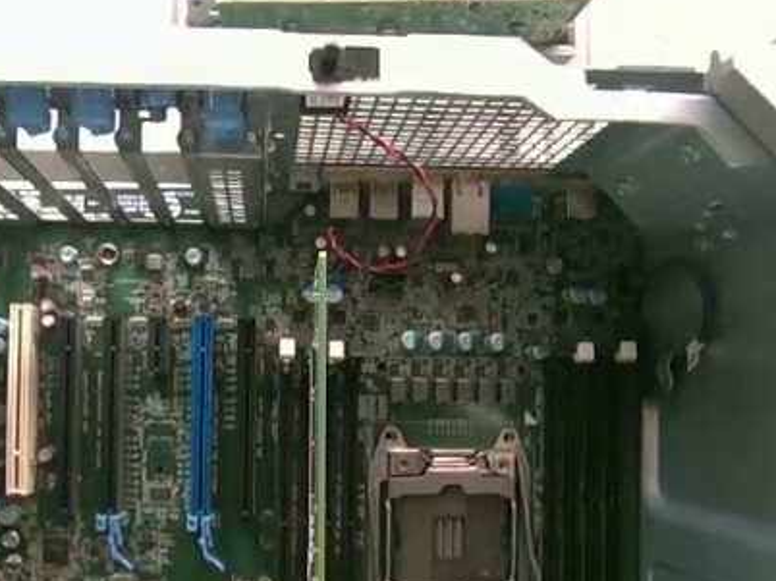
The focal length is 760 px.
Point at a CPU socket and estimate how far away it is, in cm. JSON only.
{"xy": [448, 556], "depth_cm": 35.3}
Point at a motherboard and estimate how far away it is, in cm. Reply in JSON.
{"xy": [248, 442], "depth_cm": 34.7}
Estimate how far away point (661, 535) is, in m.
0.342
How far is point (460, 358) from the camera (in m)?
0.357
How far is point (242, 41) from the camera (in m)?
0.208
